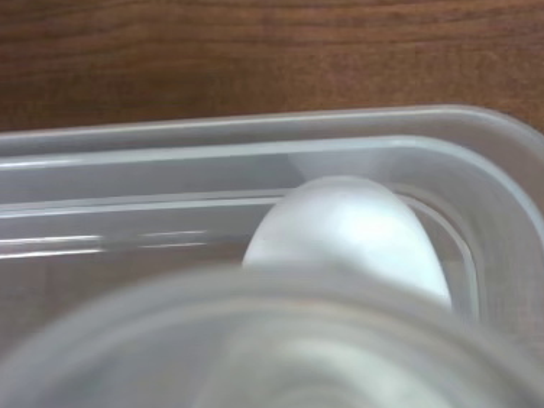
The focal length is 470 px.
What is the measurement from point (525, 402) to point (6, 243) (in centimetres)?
18.2

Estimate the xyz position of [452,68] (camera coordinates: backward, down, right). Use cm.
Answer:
(-15.9, -4.7, 6.3)

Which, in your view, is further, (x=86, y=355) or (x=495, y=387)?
(x=86, y=355)

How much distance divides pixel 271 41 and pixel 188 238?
0.076m

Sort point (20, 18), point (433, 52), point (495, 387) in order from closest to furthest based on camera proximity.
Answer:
point (495, 387) → point (433, 52) → point (20, 18)

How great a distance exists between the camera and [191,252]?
161 mm

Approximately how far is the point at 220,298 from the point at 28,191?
0.078 m

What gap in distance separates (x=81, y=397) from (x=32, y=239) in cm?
5.7

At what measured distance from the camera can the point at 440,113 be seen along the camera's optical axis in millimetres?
154

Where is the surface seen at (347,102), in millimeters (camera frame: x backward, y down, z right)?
(-164, -36, 27)

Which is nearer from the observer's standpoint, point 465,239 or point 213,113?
point 465,239

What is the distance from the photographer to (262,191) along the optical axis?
159mm

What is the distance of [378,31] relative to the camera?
0.541ft

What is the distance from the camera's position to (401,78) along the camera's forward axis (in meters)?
0.161

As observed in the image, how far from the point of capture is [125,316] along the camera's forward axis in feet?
0.530

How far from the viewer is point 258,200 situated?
0.158 meters

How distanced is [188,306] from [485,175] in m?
0.106

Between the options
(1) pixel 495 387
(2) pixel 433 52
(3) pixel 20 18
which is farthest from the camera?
(3) pixel 20 18

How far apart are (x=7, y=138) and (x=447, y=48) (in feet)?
0.527

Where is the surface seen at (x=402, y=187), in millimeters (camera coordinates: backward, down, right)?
(-155, -6, 44)

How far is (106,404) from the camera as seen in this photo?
16.2 cm

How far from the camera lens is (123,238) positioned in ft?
0.540

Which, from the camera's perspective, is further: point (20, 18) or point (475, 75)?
point (20, 18)
